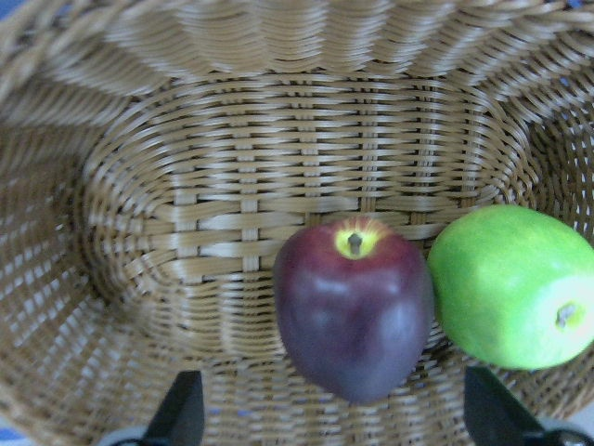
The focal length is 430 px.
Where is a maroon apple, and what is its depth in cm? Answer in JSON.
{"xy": [352, 311], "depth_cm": 18.3}
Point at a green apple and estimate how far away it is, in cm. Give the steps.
Pixel: (516, 282)
Edges: (510, 205), (510, 369)
Span in pixels = 369 - 205 = 164 px
True span ~ 8.1 cm
Depth = focal length * true span / span in pixels = 430 * 8.1 / 164 = 21.2 cm
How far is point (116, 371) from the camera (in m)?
0.228
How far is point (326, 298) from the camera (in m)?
0.185
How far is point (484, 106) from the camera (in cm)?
23.6
